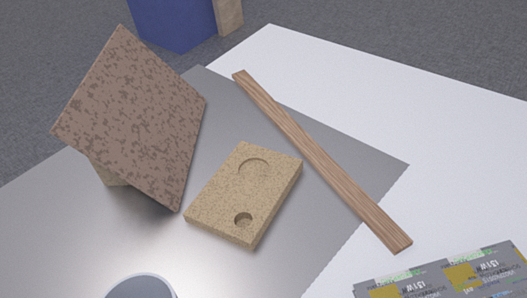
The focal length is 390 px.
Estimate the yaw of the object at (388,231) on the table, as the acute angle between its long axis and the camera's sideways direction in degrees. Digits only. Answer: 61
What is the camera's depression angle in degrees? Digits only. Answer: 45
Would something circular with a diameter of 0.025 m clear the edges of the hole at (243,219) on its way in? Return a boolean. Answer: false
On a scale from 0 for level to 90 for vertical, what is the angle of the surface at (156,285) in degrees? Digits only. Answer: 90
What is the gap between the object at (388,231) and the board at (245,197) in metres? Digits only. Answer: 0.008
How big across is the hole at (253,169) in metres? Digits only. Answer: 0.028
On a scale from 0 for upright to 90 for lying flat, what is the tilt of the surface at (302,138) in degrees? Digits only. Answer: 90
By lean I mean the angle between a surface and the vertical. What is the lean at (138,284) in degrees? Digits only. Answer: 0
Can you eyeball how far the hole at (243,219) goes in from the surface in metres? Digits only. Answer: 0.009
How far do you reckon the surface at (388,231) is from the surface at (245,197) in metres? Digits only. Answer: 0.116
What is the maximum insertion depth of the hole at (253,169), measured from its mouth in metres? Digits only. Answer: 0.003
